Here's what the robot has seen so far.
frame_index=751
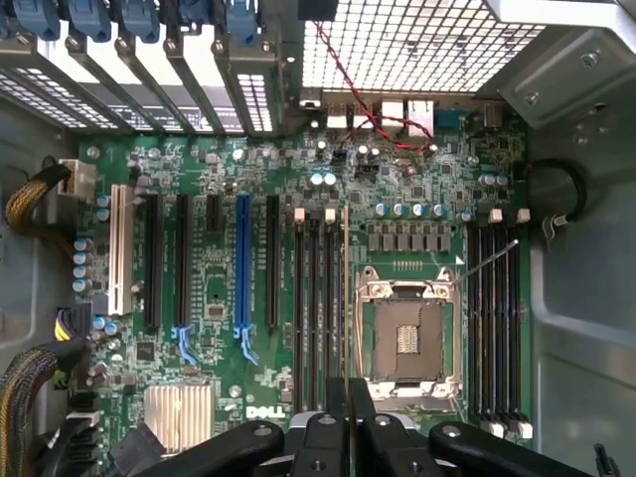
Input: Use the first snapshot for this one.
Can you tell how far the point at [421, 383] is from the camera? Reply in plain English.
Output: About 10.9 inches.
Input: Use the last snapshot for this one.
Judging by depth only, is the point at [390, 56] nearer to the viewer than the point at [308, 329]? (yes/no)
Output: yes
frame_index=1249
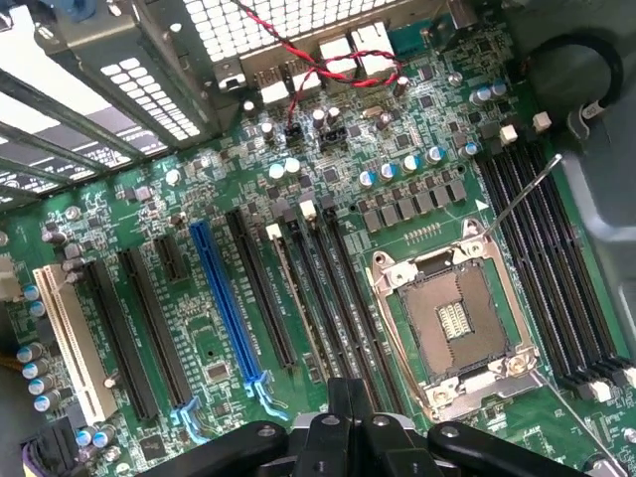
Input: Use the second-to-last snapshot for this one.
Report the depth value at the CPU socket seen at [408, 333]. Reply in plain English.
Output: Looks like 11.0 inches.
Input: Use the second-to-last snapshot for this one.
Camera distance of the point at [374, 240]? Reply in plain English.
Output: It's about 10.8 inches away.
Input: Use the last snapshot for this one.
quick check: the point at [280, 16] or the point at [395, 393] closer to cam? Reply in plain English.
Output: The point at [280, 16].
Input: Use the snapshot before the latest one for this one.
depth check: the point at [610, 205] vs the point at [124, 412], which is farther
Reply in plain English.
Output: Looks like the point at [124, 412].
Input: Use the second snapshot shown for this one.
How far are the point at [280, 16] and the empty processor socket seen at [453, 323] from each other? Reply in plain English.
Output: Close to 7.1 inches.
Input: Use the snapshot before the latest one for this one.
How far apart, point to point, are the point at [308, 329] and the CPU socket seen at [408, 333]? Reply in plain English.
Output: Around 2.8 inches, point to point.
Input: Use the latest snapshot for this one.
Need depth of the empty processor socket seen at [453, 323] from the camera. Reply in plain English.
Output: 8.8 inches from the camera.
